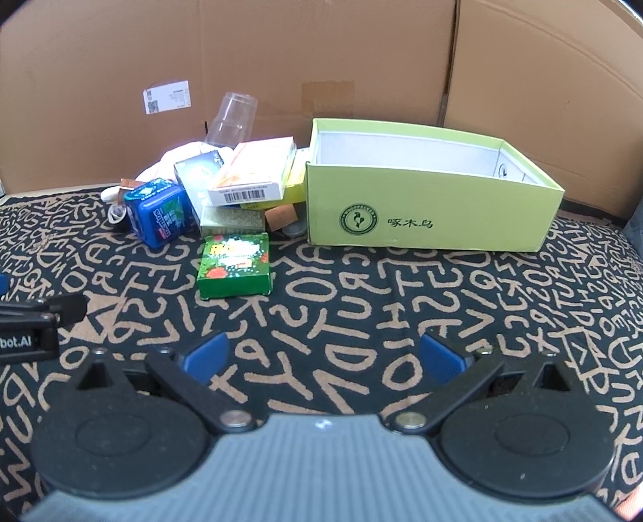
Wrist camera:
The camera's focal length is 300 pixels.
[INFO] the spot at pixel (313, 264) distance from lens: 274 mm
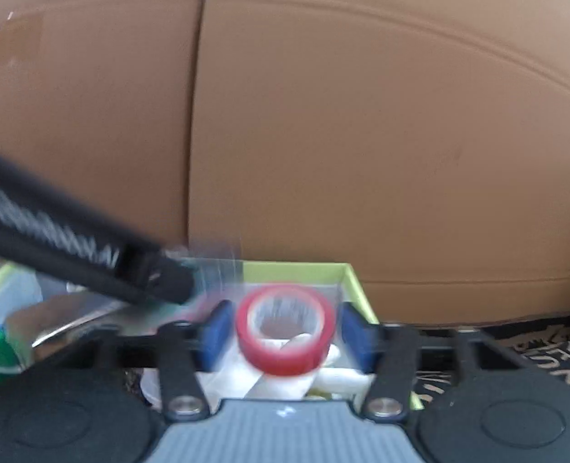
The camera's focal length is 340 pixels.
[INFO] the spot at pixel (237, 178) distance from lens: 240 mm
